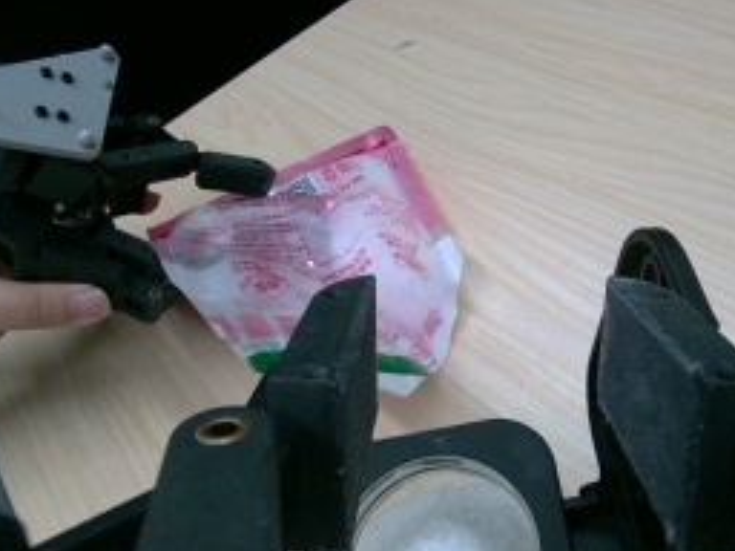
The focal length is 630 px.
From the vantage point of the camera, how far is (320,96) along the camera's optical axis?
48.4 centimetres

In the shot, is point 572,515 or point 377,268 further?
point 377,268

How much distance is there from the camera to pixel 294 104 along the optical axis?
48.7 centimetres

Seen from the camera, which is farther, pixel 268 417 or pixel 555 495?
pixel 555 495

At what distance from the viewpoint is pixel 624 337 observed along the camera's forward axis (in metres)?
0.086

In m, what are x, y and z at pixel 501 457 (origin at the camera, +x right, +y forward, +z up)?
(0.038, 0.173, -0.052)

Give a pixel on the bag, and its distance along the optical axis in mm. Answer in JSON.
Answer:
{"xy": [320, 251], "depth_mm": 320}

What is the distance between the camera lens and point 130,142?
13.31 inches

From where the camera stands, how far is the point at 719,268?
0.280 meters

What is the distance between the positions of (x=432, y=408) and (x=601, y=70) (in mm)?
260

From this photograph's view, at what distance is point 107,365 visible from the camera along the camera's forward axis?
0.373 m

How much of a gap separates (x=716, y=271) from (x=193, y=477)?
0.283 m

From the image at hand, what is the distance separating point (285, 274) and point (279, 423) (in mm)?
249

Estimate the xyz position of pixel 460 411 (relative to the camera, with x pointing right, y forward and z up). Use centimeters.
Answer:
(4.3, 27.8, -6.2)

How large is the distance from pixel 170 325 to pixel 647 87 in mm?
323

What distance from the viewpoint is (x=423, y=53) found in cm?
47.8

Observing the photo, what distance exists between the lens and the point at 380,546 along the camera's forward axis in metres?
0.179

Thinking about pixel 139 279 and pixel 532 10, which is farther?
pixel 532 10
